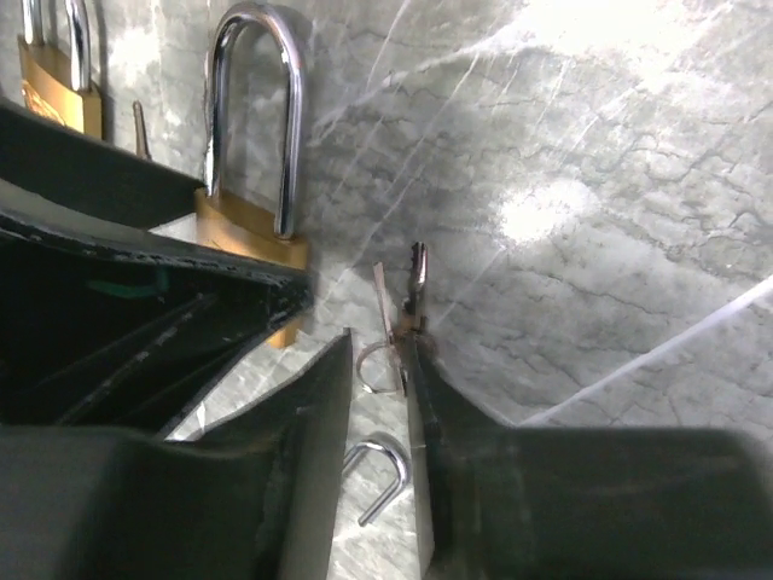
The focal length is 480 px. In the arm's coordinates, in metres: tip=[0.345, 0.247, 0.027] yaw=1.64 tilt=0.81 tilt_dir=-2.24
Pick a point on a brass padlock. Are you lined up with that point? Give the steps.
Brass padlock: at (60, 91)
Spot straight below the gripper: (402, 333)
Offset right in the picture ≈ -0.187 m
Offset up in the picture ≈ 0.078 m
Picture right, in the arm's axes = (cos(yaw), sin(yaw)) = (cos(1.64), sin(1.64)) = (-0.069, 0.998)
Picture up, in the arm's axes = (-sin(yaw), cos(yaw)) = (-0.998, -0.069)
Move = offset right * picture right + offset up * picture up = -0.187 * (-0.069, 0.998) + 0.078 * (-0.998, -0.069) = (-0.065, -0.192) m
New position = tip + move = (0.345, 0.247) + (-0.065, -0.192) = (0.280, 0.055) m
Distance to move = sqrt((-0.065)^2 + (-0.192)^2) = 0.203 m
Lined up (within 0.02 m)? 0.203 >= 0.02, so no
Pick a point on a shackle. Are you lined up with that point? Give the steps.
Shackle: at (294, 111)
Spot straight below the gripper: (402, 333)
Offset right in the picture ≈ -0.038 m
Offset up in the picture ≈ 0.069 m
Picture right, in the arm's axes = (cos(yaw), sin(yaw)) = (cos(1.64), sin(1.64)) = (-0.069, 0.998)
Picture up, in the arm's axes = (-sin(yaw), cos(yaw)) = (-0.998, -0.069)
Move = offset right * picture right + offset up * picture up = -0.038 * (-0.069, 0.998) + 0.069 * (-0.998, -0.069) = (-0.066, -0.043) m
New position = tip + move = (0.345, 0.247) + (-0.066, -0.043) = (0.279, 0.204) m
Distance to move = sqrt((-0.066)^2 + (-0.043)^2) = 0.079 m
Lined up (within 0.02 m)? 0.079 >= 0.02, so no
